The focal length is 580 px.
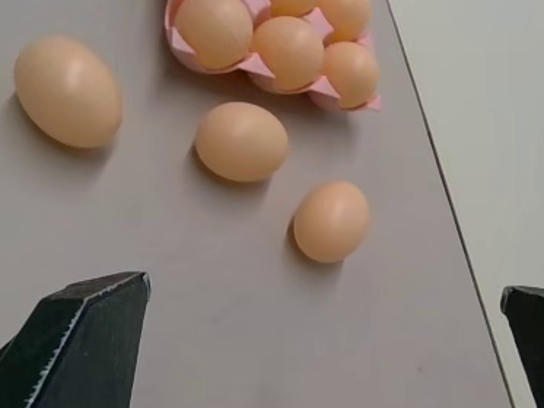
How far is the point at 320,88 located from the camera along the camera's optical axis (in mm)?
335

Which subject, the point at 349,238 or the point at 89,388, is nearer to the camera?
the point at 89,388

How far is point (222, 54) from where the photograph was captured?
11.71 inches

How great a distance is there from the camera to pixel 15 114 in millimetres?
252

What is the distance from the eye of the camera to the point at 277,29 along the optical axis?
324 mm

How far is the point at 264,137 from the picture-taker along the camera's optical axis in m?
0.286

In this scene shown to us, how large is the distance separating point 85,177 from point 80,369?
0.199 m

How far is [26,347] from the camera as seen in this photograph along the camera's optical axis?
0.216 ft

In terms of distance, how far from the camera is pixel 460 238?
15.49 inches

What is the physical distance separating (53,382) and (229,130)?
227 millimetres

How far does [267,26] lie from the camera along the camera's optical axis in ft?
1.071

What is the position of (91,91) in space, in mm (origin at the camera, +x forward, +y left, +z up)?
(246, 74, 46)

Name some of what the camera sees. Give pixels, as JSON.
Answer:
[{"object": "eggs", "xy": [239, 143]}]

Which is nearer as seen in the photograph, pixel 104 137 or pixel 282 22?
pixel 104 137

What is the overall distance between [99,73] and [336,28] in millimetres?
166

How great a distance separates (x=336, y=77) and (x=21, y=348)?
295 millimetres

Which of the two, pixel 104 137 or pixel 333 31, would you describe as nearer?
pixel 104 137

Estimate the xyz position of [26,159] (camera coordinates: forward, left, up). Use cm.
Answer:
(24.6, 10.2, 1.8)
